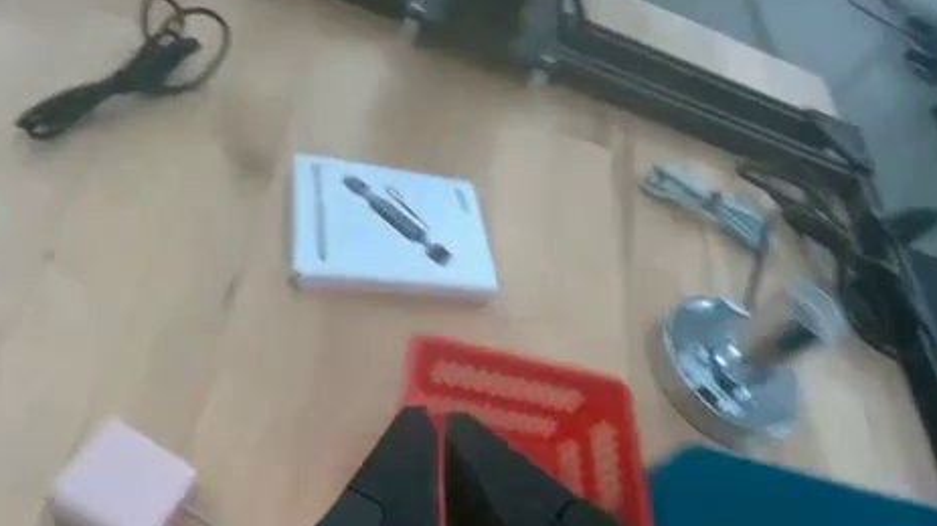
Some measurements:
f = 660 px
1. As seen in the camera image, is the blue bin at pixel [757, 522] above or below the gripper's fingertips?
Below.
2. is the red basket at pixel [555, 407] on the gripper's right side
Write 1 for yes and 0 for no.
1
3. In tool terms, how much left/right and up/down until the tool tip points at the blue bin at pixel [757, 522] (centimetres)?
19.0 centimeters right and 15.4 centimeters down.
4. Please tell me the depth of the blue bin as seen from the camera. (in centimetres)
34.4 centimeters.
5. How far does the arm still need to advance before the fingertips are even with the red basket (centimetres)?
19.7 centimeters.
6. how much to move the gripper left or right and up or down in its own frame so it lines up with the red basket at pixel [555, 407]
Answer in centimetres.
7.7 centimeters right and 8.8 centimeters down.
